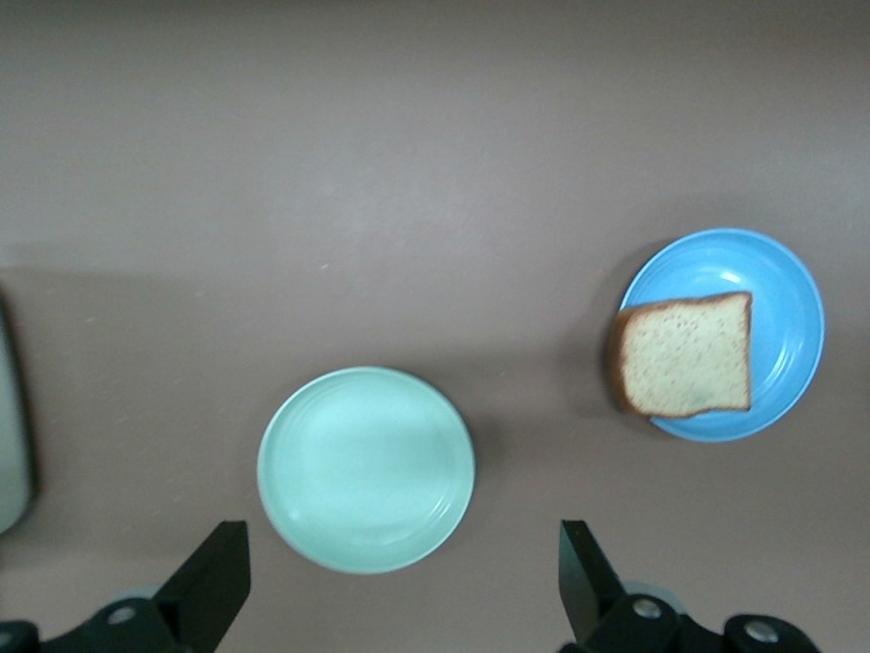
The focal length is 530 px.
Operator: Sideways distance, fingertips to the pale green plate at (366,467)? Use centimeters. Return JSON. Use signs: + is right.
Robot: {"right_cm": -6.1}
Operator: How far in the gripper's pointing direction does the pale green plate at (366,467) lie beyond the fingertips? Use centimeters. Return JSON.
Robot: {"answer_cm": 33.6}
